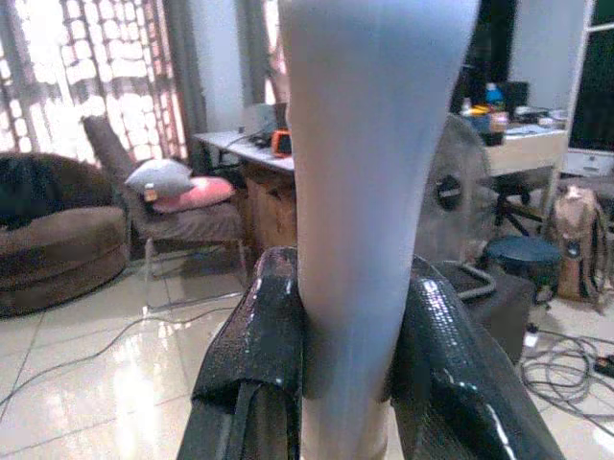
From the camera's viewpoint, the closer of pixel (407, 271) and pixel (103, 149) is pixel (407, 271).
From the camera's viewpoint, the closer of pixel (304, 342) and pixel (86, 414) is pixel (304, 342).
From the camera's viewpoint, the closer of pixel (506, 310) and pixel (367, 406) is pixel (367, 406).
